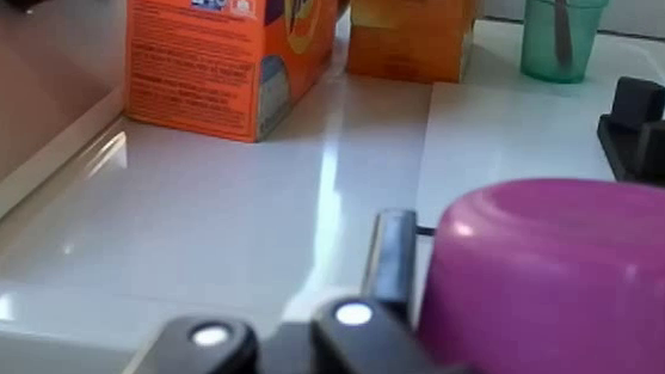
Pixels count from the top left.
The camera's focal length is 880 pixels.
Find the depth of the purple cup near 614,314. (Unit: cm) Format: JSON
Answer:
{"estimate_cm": 11.9}
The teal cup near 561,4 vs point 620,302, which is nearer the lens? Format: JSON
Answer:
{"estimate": "point 620,302"}
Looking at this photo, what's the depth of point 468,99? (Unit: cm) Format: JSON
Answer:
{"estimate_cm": 74.9}
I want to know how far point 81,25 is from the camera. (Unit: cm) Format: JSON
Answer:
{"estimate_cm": 63.0}
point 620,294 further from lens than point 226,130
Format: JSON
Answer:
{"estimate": false}
